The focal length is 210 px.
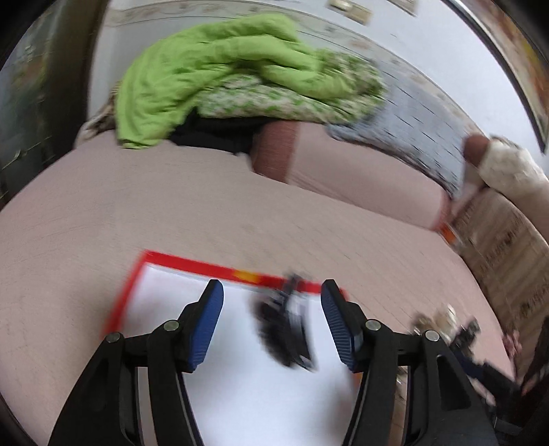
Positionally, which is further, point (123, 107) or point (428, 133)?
point (428, 133)

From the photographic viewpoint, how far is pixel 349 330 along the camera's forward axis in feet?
0.230

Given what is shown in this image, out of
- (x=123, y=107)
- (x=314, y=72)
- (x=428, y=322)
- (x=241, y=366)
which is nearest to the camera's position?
(x=241, y=366)

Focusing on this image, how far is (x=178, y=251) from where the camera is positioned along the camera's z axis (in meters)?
0.265

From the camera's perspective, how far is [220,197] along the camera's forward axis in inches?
15.69

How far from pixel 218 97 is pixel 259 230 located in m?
0.406

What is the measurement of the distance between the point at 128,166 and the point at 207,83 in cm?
31.2

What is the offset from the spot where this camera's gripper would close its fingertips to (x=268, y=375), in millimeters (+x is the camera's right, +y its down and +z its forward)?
(-4, 110, 43)

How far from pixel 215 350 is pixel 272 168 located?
1.589 feet

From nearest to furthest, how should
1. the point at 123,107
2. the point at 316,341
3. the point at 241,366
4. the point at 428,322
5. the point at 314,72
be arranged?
the point at 241,366
the point at 316,341
the point at 428,322
the point at 123,107
the point at 314,72

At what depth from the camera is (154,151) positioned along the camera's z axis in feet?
1.450

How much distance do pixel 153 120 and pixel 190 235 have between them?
0.360 m

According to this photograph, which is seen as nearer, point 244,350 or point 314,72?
point 244,350

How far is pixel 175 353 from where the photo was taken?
6.6cm

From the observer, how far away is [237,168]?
20.66 inches

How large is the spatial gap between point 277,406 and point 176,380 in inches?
6.20

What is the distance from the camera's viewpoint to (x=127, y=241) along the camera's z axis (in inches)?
9.58

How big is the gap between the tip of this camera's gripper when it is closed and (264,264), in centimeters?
17.3

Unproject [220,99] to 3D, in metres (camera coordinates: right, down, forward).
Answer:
(-0.143, -0.354, 0.484)

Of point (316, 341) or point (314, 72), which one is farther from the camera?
point (314, 72)

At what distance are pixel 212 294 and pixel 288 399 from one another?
0.148 metres

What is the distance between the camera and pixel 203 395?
0.135 m

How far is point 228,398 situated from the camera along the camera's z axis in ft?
0.461

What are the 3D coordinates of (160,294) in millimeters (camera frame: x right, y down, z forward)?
(-124, 72, 202)

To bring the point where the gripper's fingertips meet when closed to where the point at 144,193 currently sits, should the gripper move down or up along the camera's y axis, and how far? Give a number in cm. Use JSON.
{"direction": "up", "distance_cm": 10.0}

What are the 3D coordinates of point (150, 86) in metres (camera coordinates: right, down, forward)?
(-0.315, -0.368, 0.381)

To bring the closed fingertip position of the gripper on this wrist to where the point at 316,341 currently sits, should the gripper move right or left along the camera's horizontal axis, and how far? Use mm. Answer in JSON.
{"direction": "right", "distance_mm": 52}
